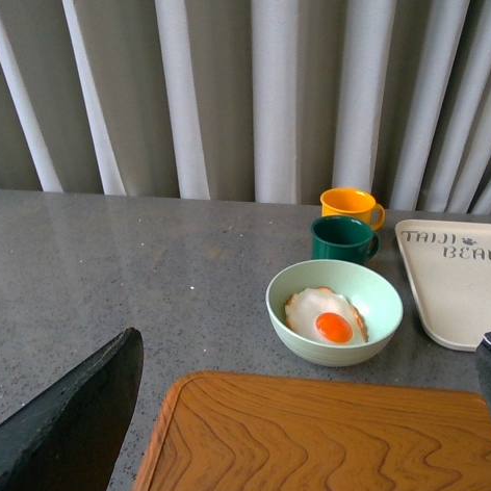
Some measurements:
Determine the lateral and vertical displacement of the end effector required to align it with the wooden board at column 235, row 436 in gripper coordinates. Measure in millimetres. 34 millimetres to the left and 209 millimetres down.
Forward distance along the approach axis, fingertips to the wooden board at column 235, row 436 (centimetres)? 12.8 centimetres.
